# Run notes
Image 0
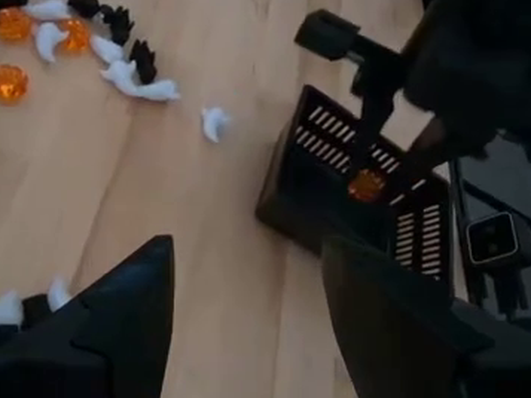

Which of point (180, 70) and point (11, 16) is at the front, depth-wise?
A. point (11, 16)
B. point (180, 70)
A.
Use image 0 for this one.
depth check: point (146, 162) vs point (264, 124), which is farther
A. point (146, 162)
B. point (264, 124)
B.
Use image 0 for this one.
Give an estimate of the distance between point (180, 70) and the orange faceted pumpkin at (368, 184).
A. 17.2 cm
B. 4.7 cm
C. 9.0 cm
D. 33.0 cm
A.
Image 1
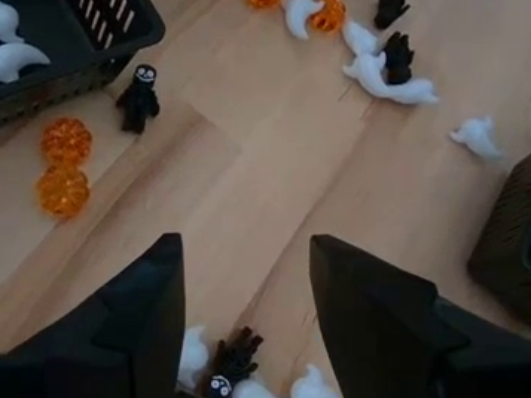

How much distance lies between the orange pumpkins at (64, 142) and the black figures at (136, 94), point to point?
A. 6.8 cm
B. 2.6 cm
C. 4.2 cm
C.
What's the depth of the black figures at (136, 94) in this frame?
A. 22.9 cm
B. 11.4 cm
A.
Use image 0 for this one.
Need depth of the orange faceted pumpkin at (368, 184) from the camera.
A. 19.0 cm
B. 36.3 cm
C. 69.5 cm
B.
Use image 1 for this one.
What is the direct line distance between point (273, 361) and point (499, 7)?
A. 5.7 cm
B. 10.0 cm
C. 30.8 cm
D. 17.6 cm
C.
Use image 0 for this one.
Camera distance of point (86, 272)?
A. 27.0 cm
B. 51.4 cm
A.
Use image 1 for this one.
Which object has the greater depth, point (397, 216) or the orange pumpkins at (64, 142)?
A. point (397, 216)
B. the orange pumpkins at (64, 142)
A.
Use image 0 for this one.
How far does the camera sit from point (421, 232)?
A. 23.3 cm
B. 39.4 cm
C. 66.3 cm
B.
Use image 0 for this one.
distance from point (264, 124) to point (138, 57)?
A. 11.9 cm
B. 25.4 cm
A.
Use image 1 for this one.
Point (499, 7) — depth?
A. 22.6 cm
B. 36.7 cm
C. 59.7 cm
B.
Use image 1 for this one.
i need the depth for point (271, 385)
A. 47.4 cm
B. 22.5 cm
B.
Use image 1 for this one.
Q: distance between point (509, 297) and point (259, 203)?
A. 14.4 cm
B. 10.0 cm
A.
